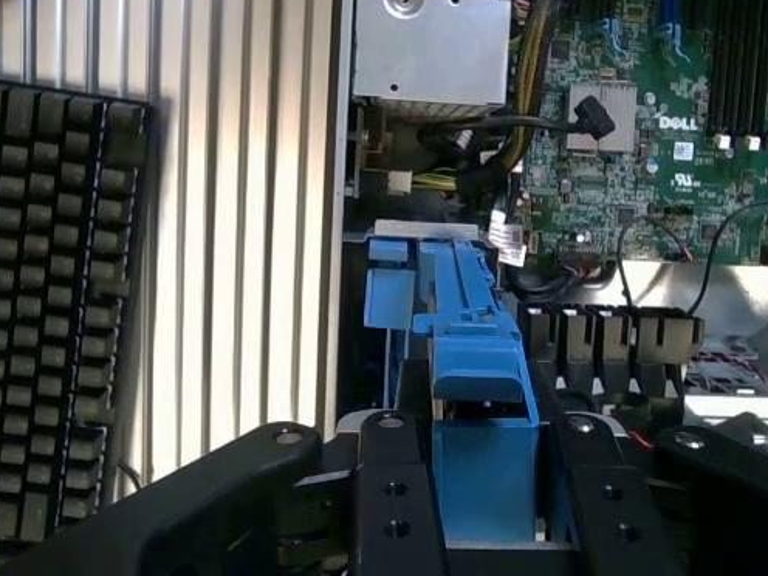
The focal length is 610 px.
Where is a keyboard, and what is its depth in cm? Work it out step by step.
Position in the image: (24, 298)
Opposite edges: (0, 540), (50, 90)
Apparent span = √((50 − 0)² + (540 − 90)²) = 453 px
Physical span ≈ 29.2 cm
Depth = focal length × physical span ÷ apparent span = 610 × 29.2 ÷ 453 = 39.3 cm
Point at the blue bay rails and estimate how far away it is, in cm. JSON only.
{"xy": [403, 282], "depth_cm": 26.6}
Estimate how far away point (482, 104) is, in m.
0.25
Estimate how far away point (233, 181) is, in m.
0.41
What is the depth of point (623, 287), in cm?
42.1
